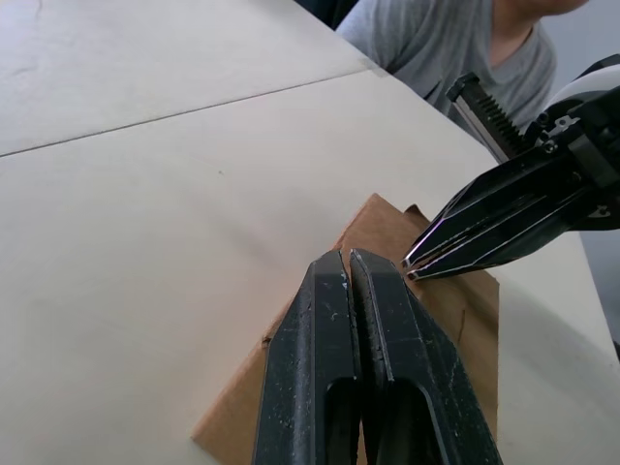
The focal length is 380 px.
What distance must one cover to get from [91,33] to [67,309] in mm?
219

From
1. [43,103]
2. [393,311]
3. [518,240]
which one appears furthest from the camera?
[43,103]

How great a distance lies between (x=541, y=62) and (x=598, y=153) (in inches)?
27.71

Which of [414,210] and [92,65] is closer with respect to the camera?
[414,210]

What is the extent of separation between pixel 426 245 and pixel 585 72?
0.134m

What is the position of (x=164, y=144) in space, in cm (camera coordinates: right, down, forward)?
(-8.4, -4.8, 21.7)

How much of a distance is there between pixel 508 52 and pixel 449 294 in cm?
70.0

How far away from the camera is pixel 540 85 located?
711mm

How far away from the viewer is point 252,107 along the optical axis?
296 mm

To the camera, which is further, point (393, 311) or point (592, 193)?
point (592, 193)

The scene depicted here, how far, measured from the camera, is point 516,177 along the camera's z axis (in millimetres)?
132

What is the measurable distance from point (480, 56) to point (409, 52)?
0.407 ft

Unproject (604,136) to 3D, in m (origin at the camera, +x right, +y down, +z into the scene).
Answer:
(0.106, -0.033, 0.135)

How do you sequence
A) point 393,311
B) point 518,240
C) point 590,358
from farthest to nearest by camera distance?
point 590,358 > point 518,240 > point 393,311

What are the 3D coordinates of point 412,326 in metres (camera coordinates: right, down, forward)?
(0.017, 0.016, 0.064)

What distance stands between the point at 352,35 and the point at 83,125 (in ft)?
1.852

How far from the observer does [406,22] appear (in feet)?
2.065

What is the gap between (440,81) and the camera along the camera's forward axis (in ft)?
2.208

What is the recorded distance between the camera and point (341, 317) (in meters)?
0.066

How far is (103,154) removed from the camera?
191 mm

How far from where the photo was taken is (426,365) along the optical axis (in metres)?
0.057

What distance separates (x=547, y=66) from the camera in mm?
701
